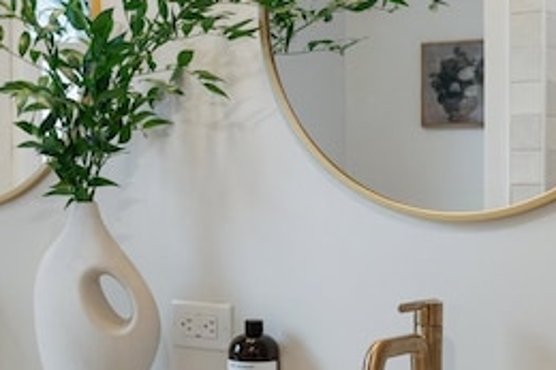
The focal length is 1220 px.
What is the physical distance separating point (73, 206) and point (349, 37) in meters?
0.53

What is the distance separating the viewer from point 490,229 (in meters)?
1.74

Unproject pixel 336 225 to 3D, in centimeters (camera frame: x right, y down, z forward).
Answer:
(9, 6, 188)

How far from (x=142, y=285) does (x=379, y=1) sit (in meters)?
0.59

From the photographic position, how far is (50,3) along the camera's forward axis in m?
2.17

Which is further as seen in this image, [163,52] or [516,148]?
[163,52]

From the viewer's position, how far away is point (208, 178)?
6.63ft

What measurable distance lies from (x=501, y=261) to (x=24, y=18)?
0.88 m

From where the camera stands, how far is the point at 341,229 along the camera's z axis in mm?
1873

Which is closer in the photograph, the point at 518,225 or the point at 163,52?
the point at 518,225

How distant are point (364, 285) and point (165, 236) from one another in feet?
1.30

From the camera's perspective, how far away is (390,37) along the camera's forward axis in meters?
1.83

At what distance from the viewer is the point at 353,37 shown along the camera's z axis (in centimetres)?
187

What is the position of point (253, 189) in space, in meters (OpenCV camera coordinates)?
(-0.04, 0.01, 1.97)

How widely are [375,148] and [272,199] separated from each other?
0.21 meters

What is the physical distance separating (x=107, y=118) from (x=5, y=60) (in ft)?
1.35

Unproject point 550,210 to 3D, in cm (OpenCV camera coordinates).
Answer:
(37, 4, 170)

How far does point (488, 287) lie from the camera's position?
68.8 inches

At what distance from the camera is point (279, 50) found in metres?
1.93

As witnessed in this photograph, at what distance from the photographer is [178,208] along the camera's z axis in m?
2.06
